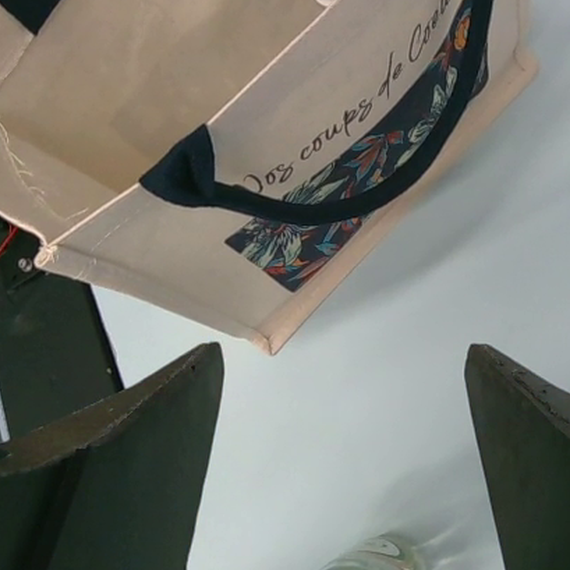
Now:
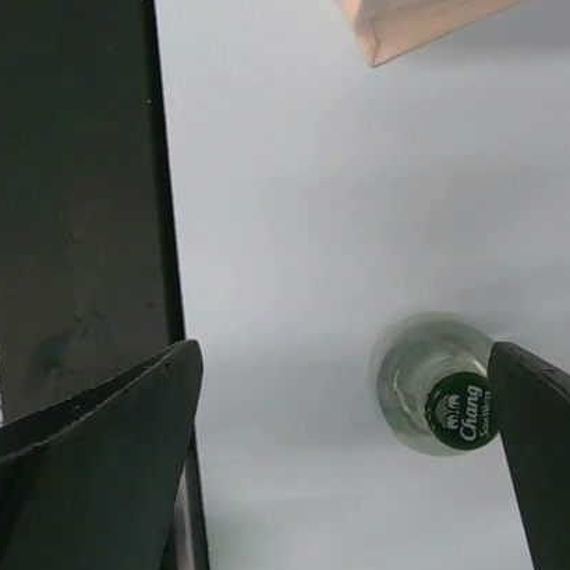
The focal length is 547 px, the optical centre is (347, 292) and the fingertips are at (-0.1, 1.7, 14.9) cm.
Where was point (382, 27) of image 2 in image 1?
[266, 327]
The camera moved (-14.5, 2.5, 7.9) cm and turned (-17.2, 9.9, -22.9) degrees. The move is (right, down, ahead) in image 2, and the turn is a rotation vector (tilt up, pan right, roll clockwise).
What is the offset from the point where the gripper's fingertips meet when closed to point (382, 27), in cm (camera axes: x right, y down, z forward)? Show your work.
In image 1: (266, 327)
Lens distortion: small
With the camera's turn undone = (266, 327) rotated by (17.2, -9.9, 22.9) degrees = (189, 105)
Disparity in x = 189 − 382 = -193 px
Pixels from centre = 189 − 347 = -158 px
Depth = (focal length × move right − pixels from centre × move ahead) / disparity = (547 × (-14.5) − (-158) × 7.9) / (-193) = (-7931.5 − (-1248.2)) / (-193) = -6683.3 / (-193) = 34.6 cm
Right of the camera = (x − centre x) × depth / focal length = (382 − 347) × 34.6 / 547 = 2.2 cm
Down from the camera = (y − centre y) × depth / focal length = (27 − 292) × 34.6 / 547 = -16.8 cm
From the fingertips = (right, down, depth) − fingertips = (2.2, -16.8, 34.6) − (-0.1, 1.7, 14.9) = (2.3, -18.5, 19.7) cm
Would the fingertips close on that exact spot? no
